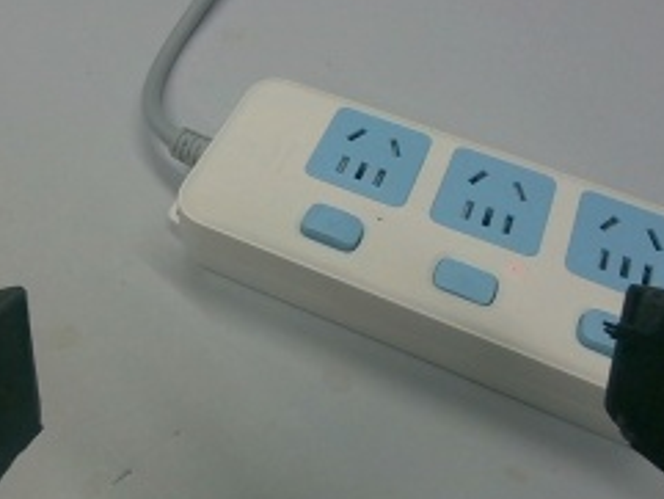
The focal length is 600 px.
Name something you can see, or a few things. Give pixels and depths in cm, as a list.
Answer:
- strip (458, 241): 18.7 cm

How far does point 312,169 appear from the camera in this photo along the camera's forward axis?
0.644ft

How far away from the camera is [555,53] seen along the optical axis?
28.7 cm

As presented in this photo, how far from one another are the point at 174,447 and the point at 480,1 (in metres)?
0.252

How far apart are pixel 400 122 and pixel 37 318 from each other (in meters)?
0.141

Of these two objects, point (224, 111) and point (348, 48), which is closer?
point (224, 111)

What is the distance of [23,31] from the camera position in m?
0.264

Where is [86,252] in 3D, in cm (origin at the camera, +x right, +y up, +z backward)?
(-8.7, -0.1, -20.5)

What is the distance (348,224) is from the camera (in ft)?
0.601

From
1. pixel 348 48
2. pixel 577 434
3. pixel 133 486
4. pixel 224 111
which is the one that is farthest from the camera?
pixel 348 48

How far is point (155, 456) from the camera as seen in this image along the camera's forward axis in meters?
0.170

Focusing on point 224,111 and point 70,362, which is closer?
point 70,362

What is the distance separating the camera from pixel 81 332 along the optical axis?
0.618 feet

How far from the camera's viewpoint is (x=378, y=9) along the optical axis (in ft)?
0.963

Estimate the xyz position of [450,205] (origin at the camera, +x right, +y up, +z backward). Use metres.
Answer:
(0.037, 0.014, -0.194)

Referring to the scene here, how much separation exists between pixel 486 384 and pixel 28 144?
0.630 feet

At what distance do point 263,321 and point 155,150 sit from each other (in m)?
0.086

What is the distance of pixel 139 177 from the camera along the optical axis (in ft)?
0.738
